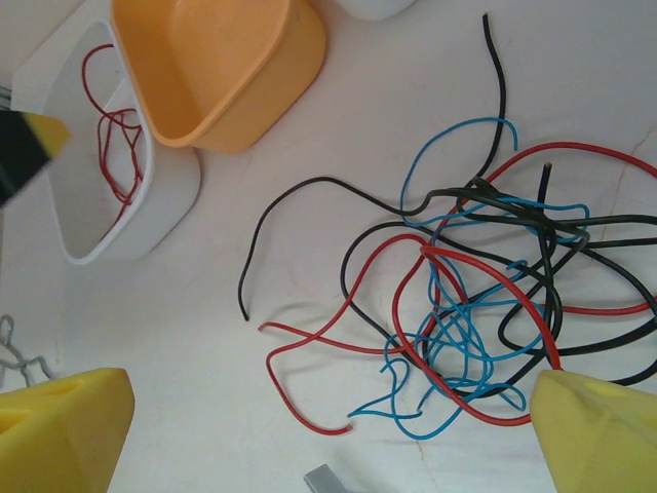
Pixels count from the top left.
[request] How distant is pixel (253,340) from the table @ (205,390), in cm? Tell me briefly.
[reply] The segment joining the table @ (205,390) and pixel (253,340) has a length of 7.2cm.
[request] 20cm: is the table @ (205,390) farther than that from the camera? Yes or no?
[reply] Yes
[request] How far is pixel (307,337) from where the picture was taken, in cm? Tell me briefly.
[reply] Pixel (307,337) is at a depth of 27.5cm.
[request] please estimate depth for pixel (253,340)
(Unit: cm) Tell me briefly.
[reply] Seen from the camera, pixel (253,340) lies at a depth of 32.8cm.
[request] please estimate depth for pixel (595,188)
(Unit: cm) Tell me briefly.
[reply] The camera sees pixel (595,188) at a depth of 21.0cm.
